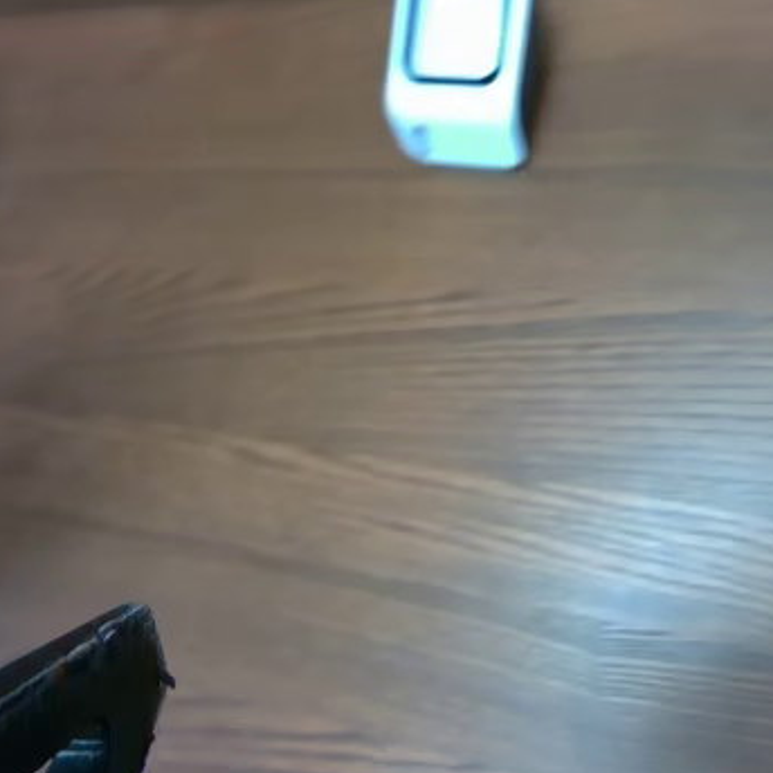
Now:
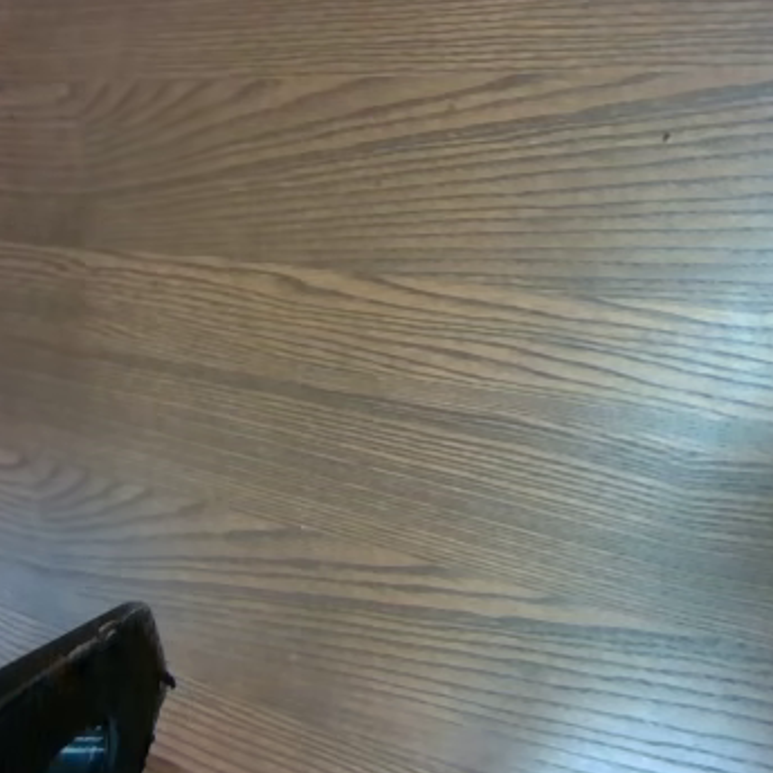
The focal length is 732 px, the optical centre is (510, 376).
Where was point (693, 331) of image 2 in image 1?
[604, 512]
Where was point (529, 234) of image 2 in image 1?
[466, 423]
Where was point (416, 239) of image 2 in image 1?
[366, 421]
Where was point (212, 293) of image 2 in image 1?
[167, 459]
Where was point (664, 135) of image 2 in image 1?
[581, 349]
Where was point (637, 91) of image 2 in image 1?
[560, 312]
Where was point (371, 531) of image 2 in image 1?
[299, 696]
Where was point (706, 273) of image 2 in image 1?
[615, 462]
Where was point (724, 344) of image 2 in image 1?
[630, 524]
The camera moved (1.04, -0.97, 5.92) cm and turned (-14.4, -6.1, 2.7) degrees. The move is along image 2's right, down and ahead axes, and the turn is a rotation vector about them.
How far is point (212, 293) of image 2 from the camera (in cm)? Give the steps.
Match in image 1: (167, 459)
Lens distortion: small
With the camera's turn undone = (167, 459) rotated by (14.4, 6.1, -2.7) degrees = (258, 288)
Disparity in x = 258 - 212 = 46 px
Pixels from centre = 258 - 510 = -252 px
Depth = (focal length × move right - pixels from centre × move ahead) / disparity = (732 × 1.04 - (-252) × 5.92) / 46 = (761.28 - (-1491.84)) / 46 = 2253.12 / 46 = 49.0 cm
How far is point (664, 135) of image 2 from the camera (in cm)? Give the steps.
Match in image 1: (581, 349)
Lens distortion: small
With the camera's turn undone = (581, 349) rotated by (14.4, 6.1, -2.7) degrees = (660, 151)
Disparity in y = 151 - 135 = 16 px
Pixels from centre = 151 - 376 = -225 px
Depth = (focal length × move down - pixels from centre × move ahead) / disparity = (732 × (-0.97) - (-225) × 5.92) / 16 = (-710.04 - (-1332)) / 16 = 621.96 / 16 = 38.9 cm
